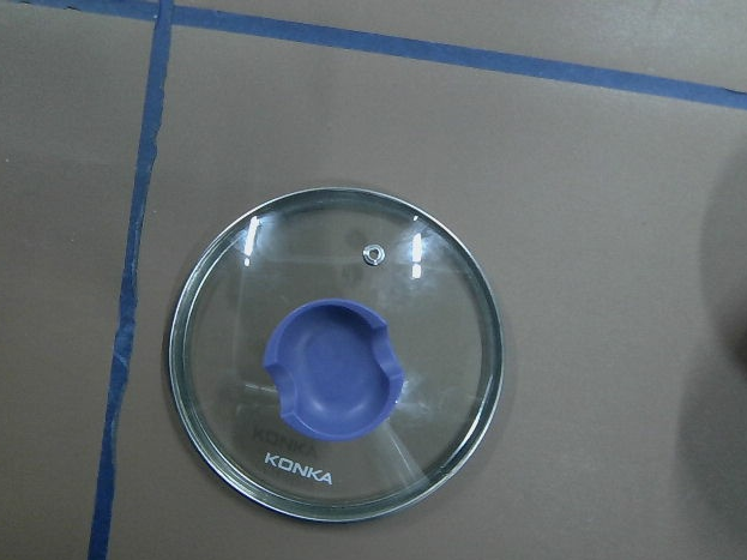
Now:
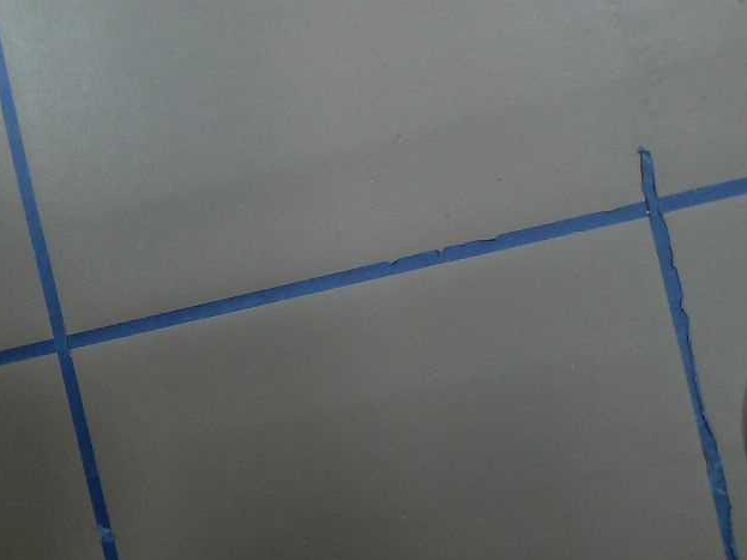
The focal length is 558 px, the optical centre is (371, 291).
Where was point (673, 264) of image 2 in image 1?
[162, 85]
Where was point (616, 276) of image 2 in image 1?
[96, 75]
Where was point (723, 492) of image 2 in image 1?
[125, 362]
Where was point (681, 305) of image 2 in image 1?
[155, 135]
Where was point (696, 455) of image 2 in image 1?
[109, 309]
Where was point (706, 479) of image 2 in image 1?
[112, 341]
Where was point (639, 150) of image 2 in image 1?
out of view
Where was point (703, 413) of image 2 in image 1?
[133, 264]
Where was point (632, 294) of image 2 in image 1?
[105, 102]
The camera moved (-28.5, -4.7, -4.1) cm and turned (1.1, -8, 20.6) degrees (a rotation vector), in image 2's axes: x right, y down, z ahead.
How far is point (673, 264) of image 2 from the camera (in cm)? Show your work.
Same point in image 1: (162, 85)
Lens distortion: small
Without the rotation = (162, 85) rotated by (-1.1, 8, -20.6) degrees = (193, 175)
Disparity in x = 193 - 673 = -480 px
Pixels from centre = 193 - 371 = -178 px
Depth = (focal length * move right - pixels from centre * move ahead) / disparity = (558 * (-28.5) - (-178) * (-4.1)) / (-480) = (-15903 - 729.8) / (-480) = -16632.8 / (-480) = 34.7 cm
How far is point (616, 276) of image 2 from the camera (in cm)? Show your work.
Same point in image 1: (96, 75)
Lens distortion: small
Without the rotation = (96, 75) rotated by (-1.1, 8, -20.6) degrees = (136, 190)
Disparity in x = 136 - 616 = -480 px
Pixels from centre = 136 - 371 = -235 px
Depth = (focal length * move right - pixels from centre * move ahead) / disparity = (558 * (-28.5) - (-235) * (-4.1)) / (-480) = (-15903 - 963.5) / (-480) = -16866.5 / (-480) = 35.1 cm
